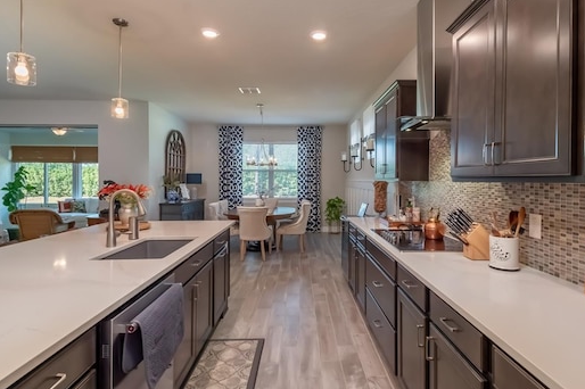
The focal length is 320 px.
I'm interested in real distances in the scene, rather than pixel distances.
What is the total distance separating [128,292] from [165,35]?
259 cm

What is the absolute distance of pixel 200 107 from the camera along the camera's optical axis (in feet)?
20.1

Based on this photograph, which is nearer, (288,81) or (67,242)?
(67,242)

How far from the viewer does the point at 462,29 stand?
5.50 feet

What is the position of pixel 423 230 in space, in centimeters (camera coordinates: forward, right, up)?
(245, 104, -28)

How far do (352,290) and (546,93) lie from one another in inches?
117

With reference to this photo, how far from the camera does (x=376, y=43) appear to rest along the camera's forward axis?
306 centimetres

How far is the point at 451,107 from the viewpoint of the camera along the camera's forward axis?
1.95 meters

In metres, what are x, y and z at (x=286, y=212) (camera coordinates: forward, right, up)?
(6.20, -0.11, -0.33)

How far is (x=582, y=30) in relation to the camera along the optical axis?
94cm

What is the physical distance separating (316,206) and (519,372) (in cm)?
735

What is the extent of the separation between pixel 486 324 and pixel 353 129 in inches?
236

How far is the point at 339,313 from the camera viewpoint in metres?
3.26

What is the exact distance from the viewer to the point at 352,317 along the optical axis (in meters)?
3.15

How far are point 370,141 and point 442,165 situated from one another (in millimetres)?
1686

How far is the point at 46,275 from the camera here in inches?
61.3

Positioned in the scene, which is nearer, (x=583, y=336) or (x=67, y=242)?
(x=583, y=336)

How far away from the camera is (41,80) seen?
15.1 ft

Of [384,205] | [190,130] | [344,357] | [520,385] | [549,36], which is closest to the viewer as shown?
[520,385]

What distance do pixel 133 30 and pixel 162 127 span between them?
12.3 feet

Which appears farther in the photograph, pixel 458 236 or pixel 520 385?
pixel 458 236

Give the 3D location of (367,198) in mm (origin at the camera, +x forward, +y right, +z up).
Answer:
(5553, 1333, -61)

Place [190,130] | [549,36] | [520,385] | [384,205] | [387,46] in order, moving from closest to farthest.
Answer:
[520,385]
[549,36]
[387,46]
[384,205]
[190,130]
